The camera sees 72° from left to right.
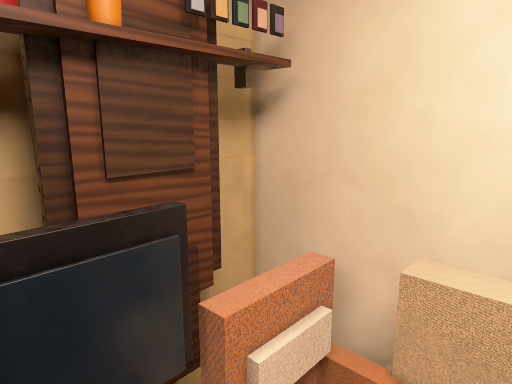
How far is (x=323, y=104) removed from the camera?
6.031ft

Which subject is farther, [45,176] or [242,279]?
[242,279]

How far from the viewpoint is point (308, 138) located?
193.3 cm

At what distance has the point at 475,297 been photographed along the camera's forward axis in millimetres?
1098

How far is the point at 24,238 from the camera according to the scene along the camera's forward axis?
64.7 cm

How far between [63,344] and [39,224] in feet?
2.756

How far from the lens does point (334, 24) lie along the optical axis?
1731 millimetres

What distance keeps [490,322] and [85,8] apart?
1.592 metres

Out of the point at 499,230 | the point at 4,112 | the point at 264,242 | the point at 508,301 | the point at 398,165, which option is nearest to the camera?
the point at 508,301

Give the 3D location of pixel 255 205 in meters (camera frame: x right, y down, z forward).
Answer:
(-0.003, 0.087, 2.288)

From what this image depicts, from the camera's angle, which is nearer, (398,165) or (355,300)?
(398,165)

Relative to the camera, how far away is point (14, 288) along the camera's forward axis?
0.628 m

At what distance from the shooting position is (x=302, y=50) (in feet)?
6.156

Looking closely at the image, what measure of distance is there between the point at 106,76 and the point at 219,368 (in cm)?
99.6

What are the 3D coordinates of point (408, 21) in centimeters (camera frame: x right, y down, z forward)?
(64.6, -72.3, 150.0)

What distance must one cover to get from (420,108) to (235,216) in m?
1.175

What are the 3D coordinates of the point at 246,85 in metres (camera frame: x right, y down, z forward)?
(-0.045, -0.509, 1.693)

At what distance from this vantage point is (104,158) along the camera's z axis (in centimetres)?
121.6

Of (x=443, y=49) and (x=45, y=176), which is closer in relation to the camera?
(x=45, y=176)

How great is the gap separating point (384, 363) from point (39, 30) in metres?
2.022

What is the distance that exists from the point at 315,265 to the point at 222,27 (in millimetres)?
1350

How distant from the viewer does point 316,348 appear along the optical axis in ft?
4.313

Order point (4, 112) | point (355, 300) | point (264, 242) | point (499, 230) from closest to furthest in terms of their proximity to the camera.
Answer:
point (4, 112) → point (499, 230) → point (355, 300) → point (264, 242)
